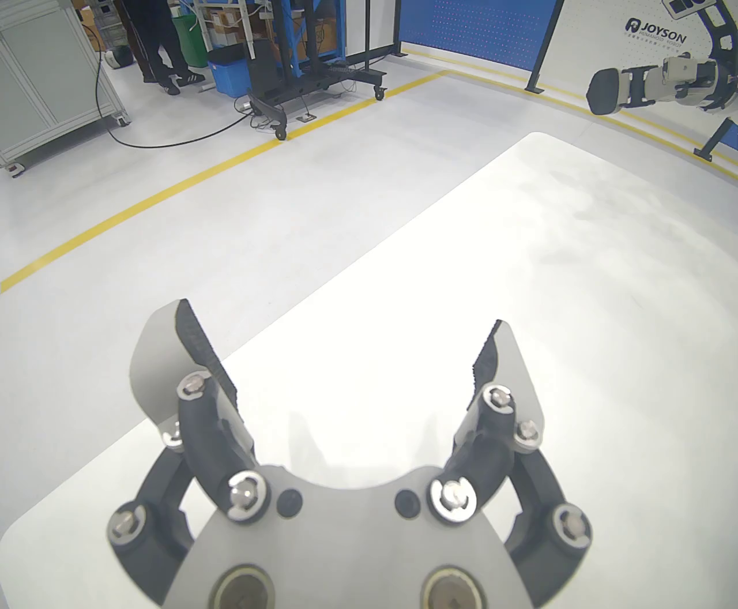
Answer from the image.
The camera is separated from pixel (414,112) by 6.7 ft.
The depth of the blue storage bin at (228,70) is 6.9 ft.
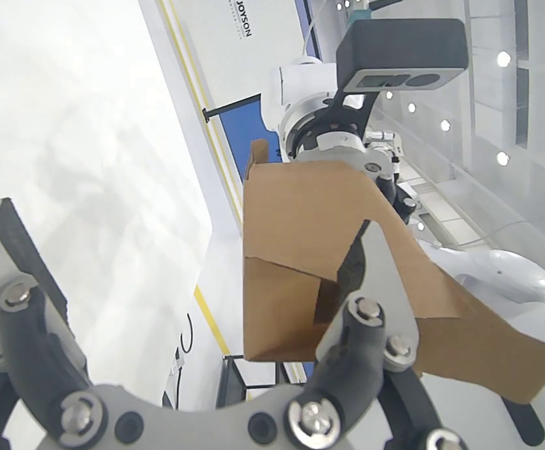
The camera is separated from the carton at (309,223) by 0.5 ft.
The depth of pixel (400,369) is 0.3 ft.
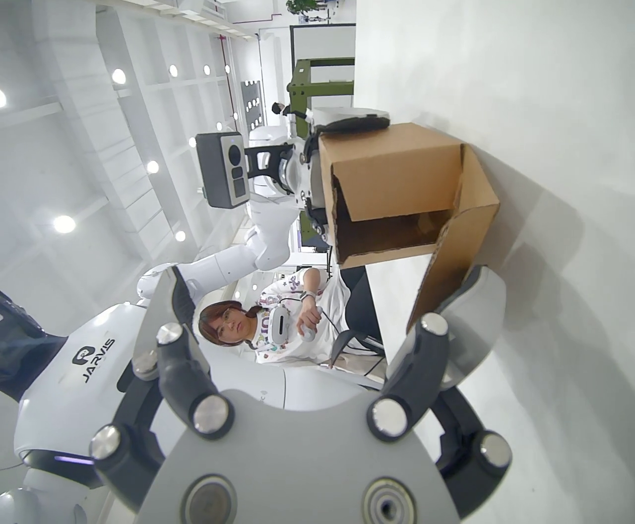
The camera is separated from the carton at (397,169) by 0.4 ft.
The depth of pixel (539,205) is 0.3 ft.
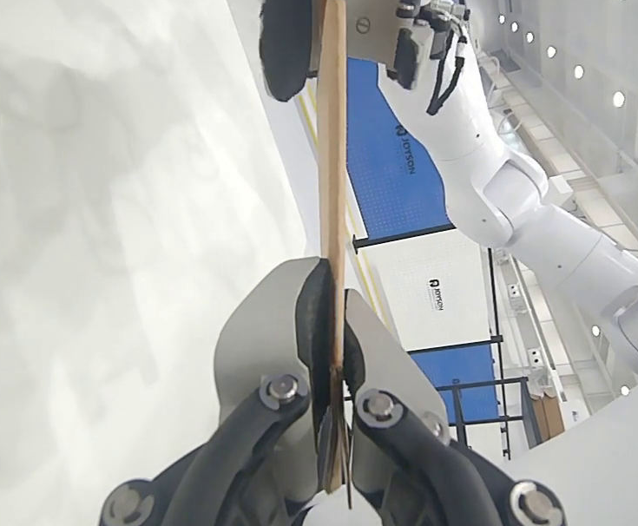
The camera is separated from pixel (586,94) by 18.8 ft.
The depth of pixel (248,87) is 2.0 ft.
